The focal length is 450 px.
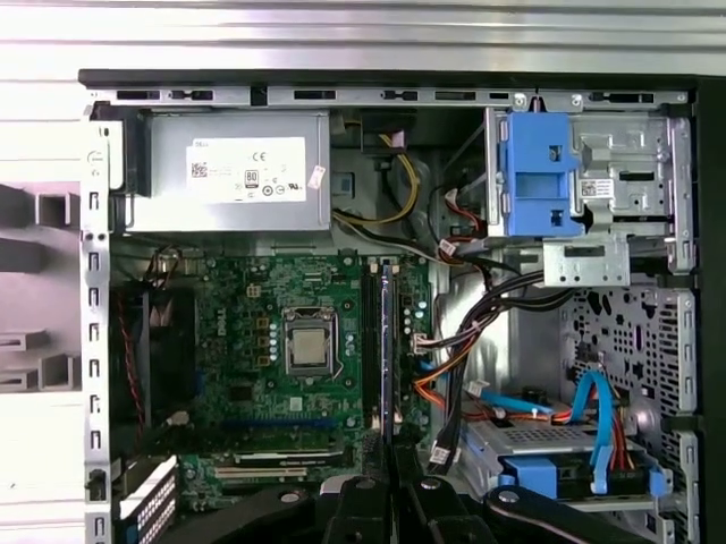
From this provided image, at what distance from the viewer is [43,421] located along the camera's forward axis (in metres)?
0.437

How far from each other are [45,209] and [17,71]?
155mm

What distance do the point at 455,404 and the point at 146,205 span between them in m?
0.283

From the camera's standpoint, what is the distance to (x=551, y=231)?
293 millimetres

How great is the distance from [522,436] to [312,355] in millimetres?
199

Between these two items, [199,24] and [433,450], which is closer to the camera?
[433,450]

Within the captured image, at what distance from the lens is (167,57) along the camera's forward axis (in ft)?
1.466

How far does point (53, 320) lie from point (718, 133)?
0.574 meters

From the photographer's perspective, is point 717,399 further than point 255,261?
No

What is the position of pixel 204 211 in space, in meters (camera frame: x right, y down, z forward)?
(-0.103, -0.044, 0.296)

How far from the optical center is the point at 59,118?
441 millimetres

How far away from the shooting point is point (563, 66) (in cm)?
47.3

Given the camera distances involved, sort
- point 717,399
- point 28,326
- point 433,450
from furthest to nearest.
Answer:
point 28,326, point 433,450, point 717,399

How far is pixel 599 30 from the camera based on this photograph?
1.562 feet

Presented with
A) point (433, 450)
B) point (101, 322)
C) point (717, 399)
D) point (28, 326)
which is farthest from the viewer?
point (28, 326)

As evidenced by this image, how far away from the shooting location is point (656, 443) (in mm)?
340

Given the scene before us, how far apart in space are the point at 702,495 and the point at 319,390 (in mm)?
308

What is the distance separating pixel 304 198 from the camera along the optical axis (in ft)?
0.980

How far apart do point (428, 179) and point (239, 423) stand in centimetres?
30.5

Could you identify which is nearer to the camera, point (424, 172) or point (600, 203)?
point (600, 203)

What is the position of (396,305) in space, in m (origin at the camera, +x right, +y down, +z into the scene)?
(0.034, 0.026, 0.435)

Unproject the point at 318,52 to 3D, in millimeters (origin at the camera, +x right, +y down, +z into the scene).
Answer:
(-44, -232, 459)

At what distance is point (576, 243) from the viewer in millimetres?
303
